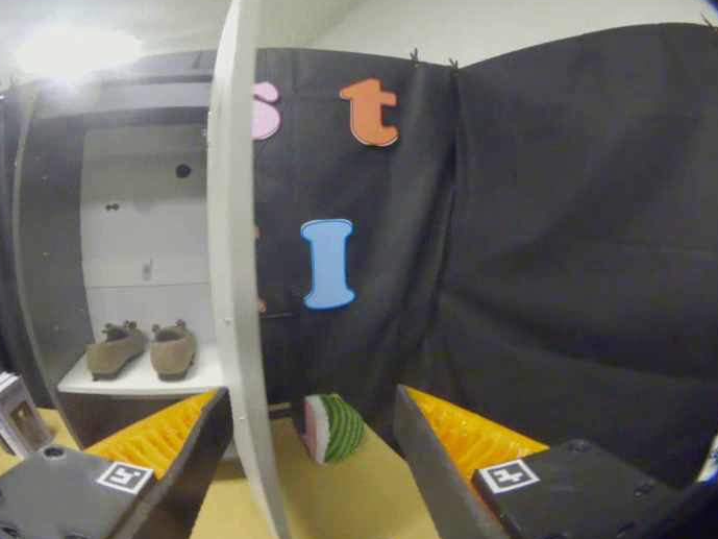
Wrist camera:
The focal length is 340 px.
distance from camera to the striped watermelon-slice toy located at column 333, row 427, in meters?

0.701 meters.

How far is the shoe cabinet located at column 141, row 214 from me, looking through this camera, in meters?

0.645 meters.

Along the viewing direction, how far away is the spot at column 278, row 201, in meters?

0.949 meters.

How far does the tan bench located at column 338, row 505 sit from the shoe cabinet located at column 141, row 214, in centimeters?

84.5 centimeters.

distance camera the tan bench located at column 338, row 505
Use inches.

21.5 inches.

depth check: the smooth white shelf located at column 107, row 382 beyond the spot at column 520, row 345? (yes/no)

No.

